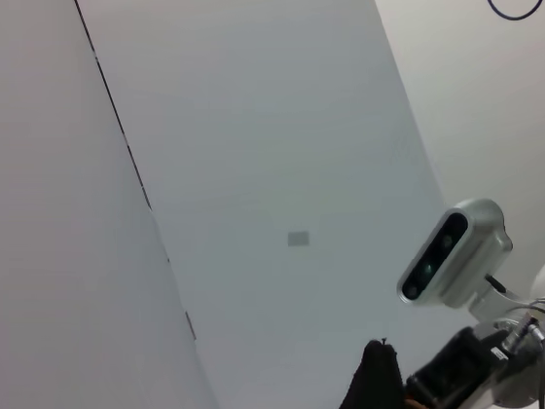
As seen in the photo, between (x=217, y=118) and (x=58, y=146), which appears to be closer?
(x=58, y=146)

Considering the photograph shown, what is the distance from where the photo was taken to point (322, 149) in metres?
0.85

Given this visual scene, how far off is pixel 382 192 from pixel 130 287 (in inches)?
14.62

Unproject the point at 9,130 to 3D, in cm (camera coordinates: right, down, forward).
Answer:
(-29.2, -8.3, 65.5)

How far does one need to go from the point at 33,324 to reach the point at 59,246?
10.7 cm

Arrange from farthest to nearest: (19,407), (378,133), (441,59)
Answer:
(441,59) → (378,133) → (19,407)

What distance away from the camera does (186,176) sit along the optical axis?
889mm

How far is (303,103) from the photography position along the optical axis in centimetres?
84.7

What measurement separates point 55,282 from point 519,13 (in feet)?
3.63

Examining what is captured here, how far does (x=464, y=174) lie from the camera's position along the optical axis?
1.32 metres

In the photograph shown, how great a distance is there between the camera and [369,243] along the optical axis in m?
0.85

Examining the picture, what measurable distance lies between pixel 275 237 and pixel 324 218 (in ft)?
0.25

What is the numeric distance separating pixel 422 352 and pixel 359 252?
165 millimetres

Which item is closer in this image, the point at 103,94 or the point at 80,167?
the point at 80,167

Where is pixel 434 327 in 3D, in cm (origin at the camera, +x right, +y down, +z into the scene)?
(22.7, 17.3, 84.2)

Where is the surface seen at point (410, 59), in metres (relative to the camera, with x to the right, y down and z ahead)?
(0.301, -0.317, 1.326)

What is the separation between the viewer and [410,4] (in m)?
1.31

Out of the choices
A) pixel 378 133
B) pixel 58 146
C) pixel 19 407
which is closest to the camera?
pixel 19 407

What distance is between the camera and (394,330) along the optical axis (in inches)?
33.59

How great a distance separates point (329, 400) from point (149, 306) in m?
0.30

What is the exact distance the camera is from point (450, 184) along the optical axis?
133.6 cm

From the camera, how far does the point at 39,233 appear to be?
0.65 meters

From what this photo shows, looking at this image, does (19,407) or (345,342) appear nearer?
(19,407)
